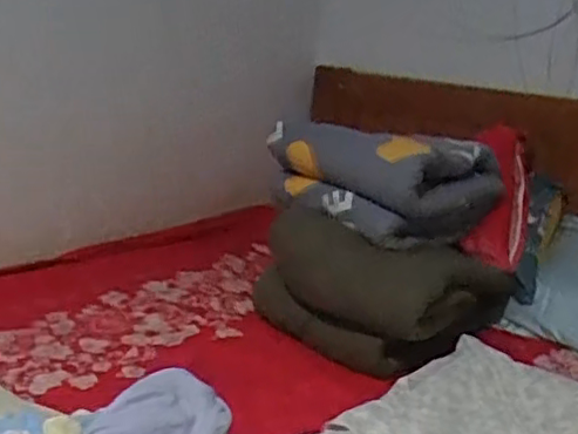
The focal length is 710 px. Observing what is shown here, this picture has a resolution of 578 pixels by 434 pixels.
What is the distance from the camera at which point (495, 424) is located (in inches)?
52.34

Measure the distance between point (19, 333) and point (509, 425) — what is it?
1065mm

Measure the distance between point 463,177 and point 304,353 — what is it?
0.544 m

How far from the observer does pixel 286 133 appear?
1.830 meters

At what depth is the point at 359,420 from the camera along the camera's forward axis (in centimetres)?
129.2

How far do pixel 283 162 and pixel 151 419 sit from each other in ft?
3.166

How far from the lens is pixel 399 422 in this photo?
129.6 cm

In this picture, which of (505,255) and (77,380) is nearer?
(77,380)

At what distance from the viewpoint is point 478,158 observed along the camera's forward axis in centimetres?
167.9

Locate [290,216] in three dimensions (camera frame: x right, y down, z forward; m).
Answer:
(0.003, -0.001, 1.751)

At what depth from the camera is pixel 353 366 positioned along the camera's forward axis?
1.515 meters

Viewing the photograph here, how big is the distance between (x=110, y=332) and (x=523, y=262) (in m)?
0.994

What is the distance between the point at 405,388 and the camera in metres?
1.383

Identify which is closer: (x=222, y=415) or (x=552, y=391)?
(x=222, y=415)

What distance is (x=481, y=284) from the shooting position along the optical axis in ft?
5.254

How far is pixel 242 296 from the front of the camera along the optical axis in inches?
73.79

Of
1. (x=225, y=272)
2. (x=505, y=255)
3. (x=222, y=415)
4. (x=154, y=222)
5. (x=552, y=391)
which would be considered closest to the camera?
(x=222, y=415)

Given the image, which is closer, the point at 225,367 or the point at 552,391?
the point at 552,391

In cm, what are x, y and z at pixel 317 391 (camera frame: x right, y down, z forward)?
(5.8, 35.6, 145.9)

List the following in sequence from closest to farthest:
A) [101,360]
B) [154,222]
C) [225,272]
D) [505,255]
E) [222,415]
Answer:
[222,415] → [101,360] → [505,255] → [225,272] → [154,222]

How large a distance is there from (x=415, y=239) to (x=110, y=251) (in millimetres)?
867

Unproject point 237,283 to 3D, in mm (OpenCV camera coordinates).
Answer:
(-140, 180, 1945)

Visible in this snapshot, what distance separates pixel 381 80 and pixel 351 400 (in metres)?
1.030
